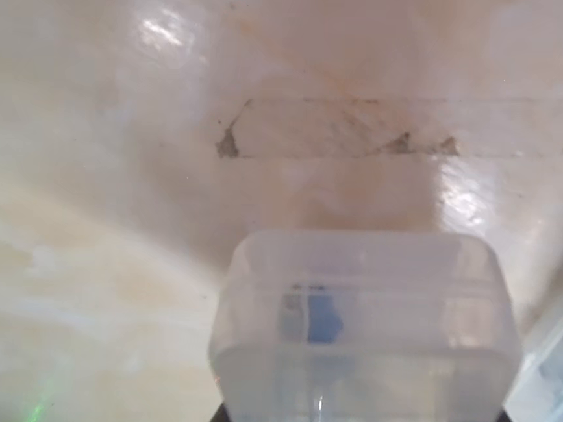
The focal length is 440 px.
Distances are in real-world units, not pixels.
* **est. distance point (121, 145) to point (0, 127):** 2 cm
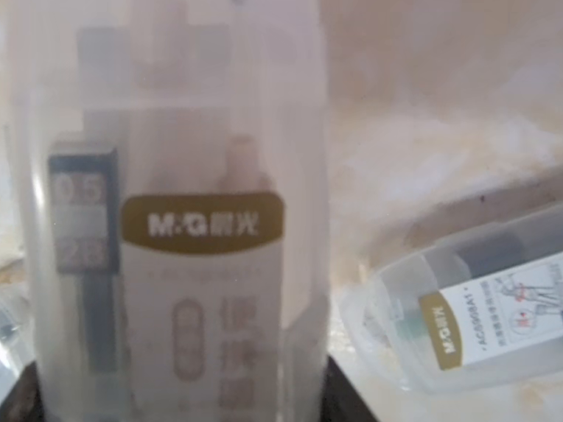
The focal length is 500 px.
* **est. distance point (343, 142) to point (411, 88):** 3 cm
